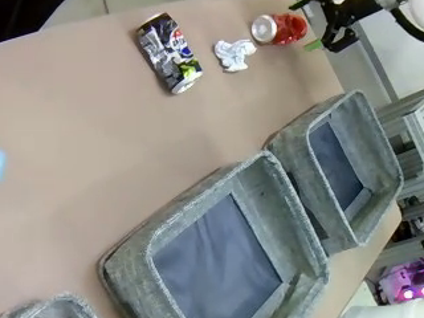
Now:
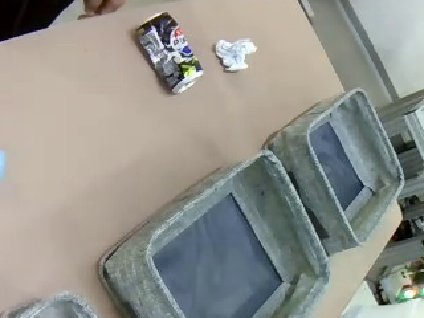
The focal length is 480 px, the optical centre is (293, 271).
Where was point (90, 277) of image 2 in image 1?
[90, 277]
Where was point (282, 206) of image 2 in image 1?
[282, 206]
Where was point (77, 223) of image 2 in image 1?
[77, 223]
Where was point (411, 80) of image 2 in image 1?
[410, 80]
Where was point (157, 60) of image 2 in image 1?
[156, 61]
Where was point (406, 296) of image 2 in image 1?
[405, 296]
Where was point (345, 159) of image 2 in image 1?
[344, 160]
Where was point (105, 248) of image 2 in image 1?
[105, 248]
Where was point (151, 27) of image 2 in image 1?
[151, 27]
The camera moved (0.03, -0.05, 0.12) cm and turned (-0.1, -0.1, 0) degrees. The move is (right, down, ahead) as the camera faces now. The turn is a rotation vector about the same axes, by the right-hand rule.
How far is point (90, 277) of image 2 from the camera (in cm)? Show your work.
Match in image 1: (90, 277)
Lens distortion: too large to triangulate
Depth ≈ 49.2 cm
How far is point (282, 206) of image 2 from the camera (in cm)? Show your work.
Match in image 1: (282, 206)
Lens distortion: small
With the camera's turn undone = (282, 206) rotated by (0.1, 0.1, 0) degrees = (283, 205)
Shift in x = 283 − 282 = 1 px, too small to triangulate
Depth ≈ 69.2 cm
